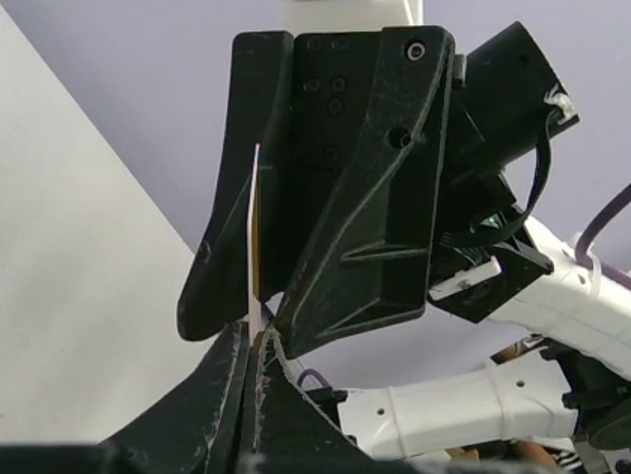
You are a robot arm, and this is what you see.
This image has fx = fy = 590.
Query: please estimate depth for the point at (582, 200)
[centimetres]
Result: 75.3 cm
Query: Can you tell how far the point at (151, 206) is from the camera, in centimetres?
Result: 71.8 cm
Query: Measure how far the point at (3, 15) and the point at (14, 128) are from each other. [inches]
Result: 6.6 in
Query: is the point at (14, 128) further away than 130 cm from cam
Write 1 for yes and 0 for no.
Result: 0
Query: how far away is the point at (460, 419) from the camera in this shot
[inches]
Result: 19.1 in
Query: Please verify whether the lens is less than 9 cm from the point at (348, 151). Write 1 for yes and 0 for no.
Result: 0
